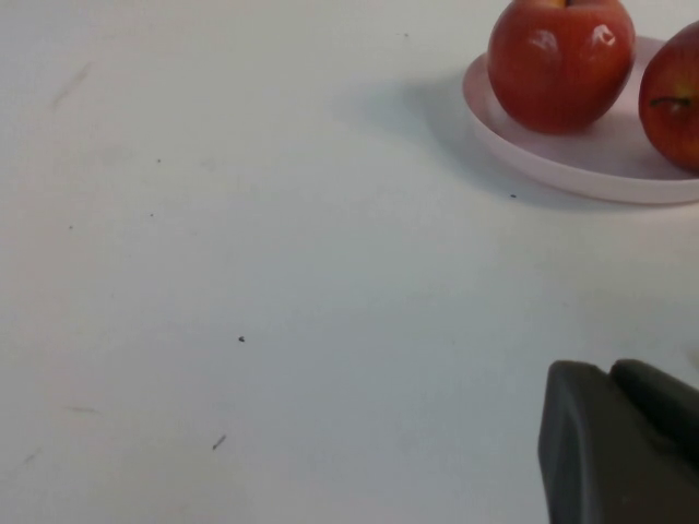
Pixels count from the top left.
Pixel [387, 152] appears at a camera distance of 39.1 cm.
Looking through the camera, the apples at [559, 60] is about 34.8 cm away.
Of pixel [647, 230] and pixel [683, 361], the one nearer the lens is pixel [683, 361].
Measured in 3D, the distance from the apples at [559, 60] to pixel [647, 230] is 10.0 cm.
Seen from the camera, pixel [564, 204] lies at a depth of 34.5 cm.
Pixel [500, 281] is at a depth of 30.4 cm.
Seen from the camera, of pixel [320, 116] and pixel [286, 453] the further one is pixel [320, 116].
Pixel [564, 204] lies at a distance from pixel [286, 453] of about 19.9 cm.
